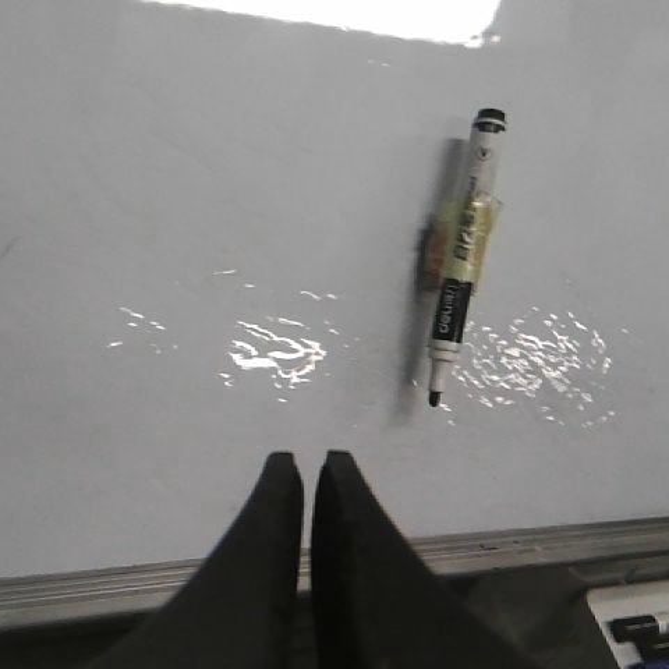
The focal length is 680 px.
In this image, how far are the gripper's fingertips from the marker at pixel (466,247)? No need to be exact. Write numbers in words.
twenty-one centimetres
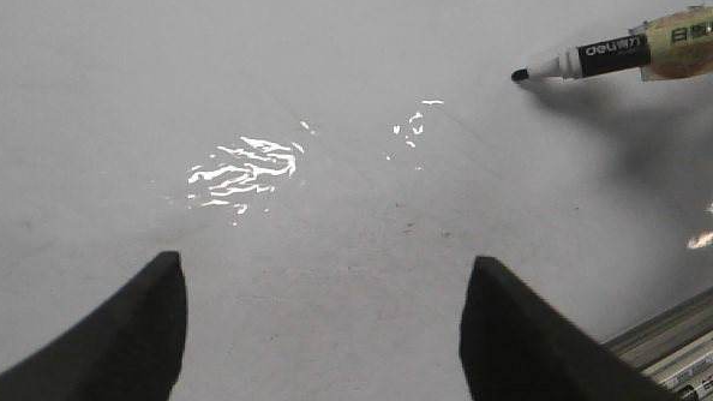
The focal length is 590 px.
In this image, how far are the gripper's fingertips from the marker at pixel (671,46)? No need to be exact. Write numbers in words.
twenty centimetres
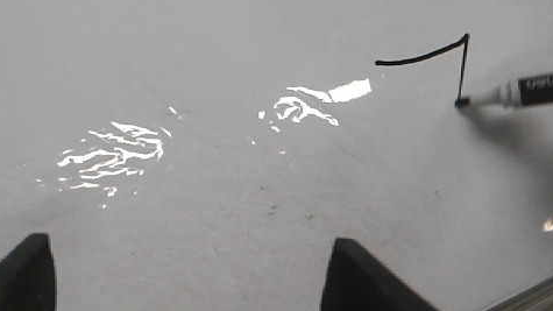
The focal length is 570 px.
In this image, how far are the gripper's fingertips from the marker at pixel (544,89)? No need to be exact. Write numbers in words.
twenty-four centimetres
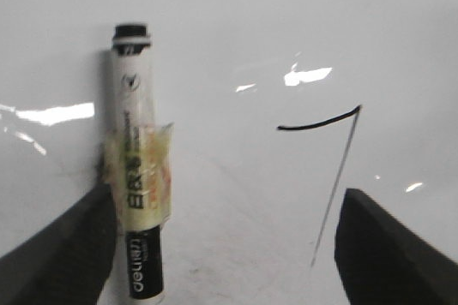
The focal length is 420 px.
In this image, how far are the gripper's fingertips from the marker at pixel (131,44)? No need to be exact. Write numbers in words.
eight centimetres
